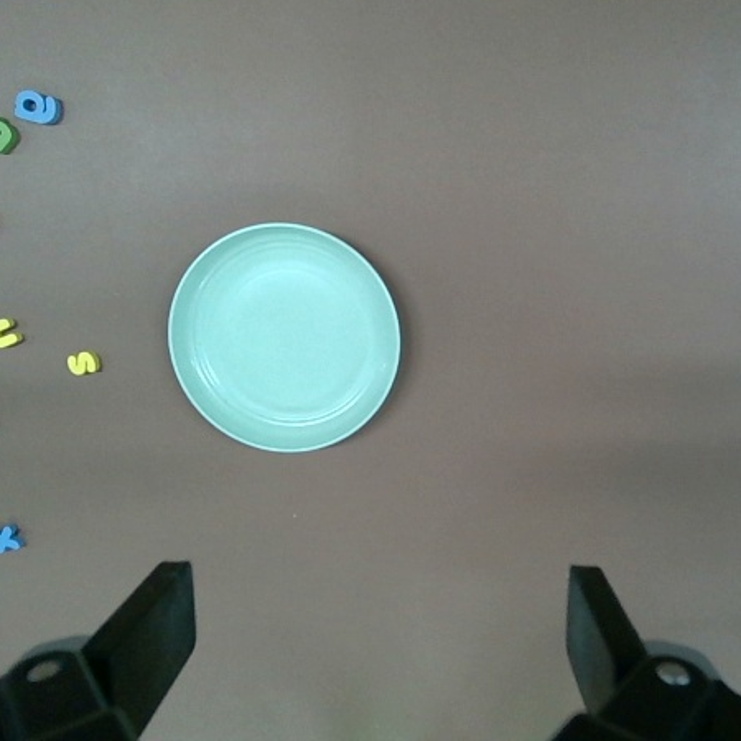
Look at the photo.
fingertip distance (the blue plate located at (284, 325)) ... 424mm
